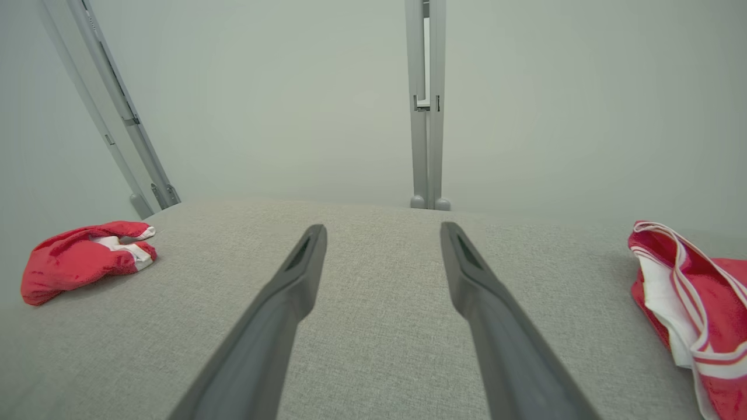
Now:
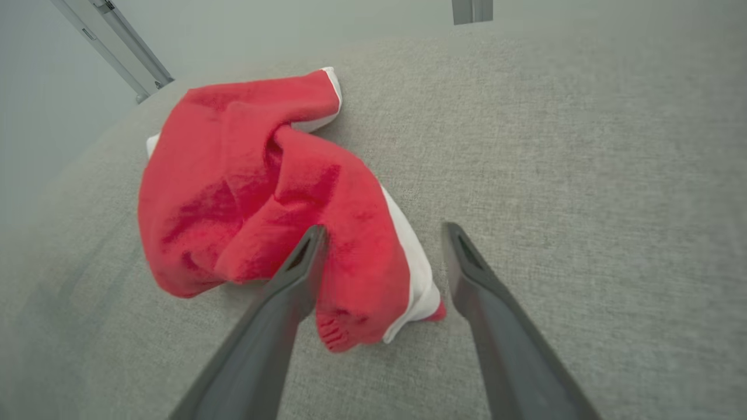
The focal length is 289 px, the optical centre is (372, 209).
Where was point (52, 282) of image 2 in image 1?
[61, 382]
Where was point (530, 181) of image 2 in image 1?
[441, 347]
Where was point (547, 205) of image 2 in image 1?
[449, 364]
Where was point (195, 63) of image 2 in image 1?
[196, 178]
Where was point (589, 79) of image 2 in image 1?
hidden
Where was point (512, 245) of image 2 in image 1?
[427, 389]
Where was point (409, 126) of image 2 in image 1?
[374, 295]
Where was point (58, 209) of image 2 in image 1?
[66, 311]
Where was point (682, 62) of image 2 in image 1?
[533, 276]
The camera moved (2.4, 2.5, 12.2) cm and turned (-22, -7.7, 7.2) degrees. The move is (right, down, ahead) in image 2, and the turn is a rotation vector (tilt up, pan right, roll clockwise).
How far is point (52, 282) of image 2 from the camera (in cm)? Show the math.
Same point in image 1: (61, 382)
Lens distortion: too large to triangulate
Depth by eye ≈ 23.7 cm
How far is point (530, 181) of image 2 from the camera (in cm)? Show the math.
Same point in image 1: (441, 347)
Lens distortion: small
With the camera's turn undone = (441, 347) rotated by (22, 7.7, -7.2) degrees = (485, 219)
Parallax in x = 485 - 530 = -45 px
Pixels from centre = 485 - 372 = 113 px
Depth = (focal length * move right - pixels from centre * move ahead) / parallax = (289 * 2.4 - 113 * 12.2) / (-45) = (693.6 - 1378.6) / (-45) = -685 / (-45) = 15.2 cm
